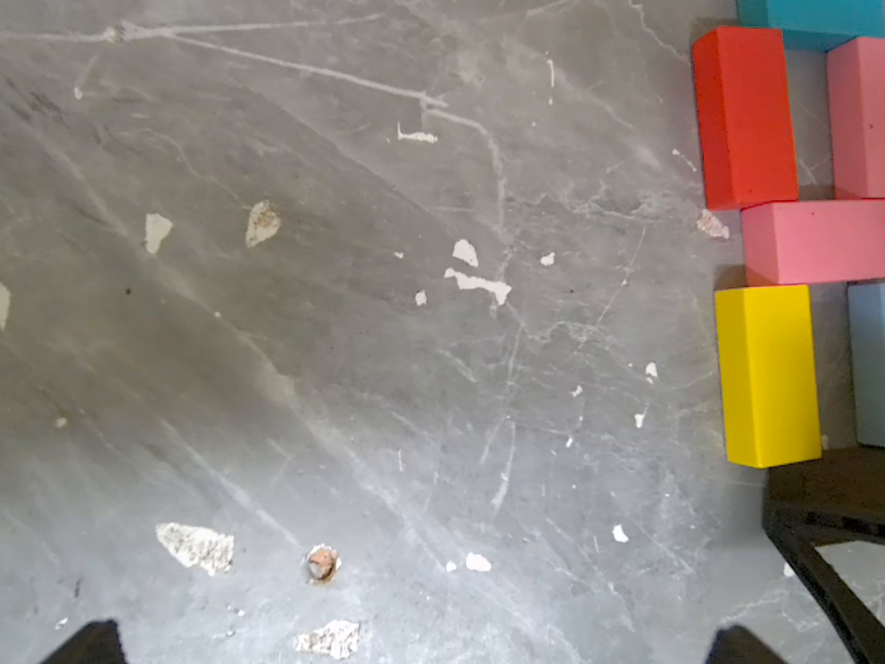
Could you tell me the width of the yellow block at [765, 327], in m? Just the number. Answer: 0.034
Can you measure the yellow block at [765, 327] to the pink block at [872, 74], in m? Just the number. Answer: 0.111
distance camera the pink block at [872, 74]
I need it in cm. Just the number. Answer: 23.8
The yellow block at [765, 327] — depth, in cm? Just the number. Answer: 21.7
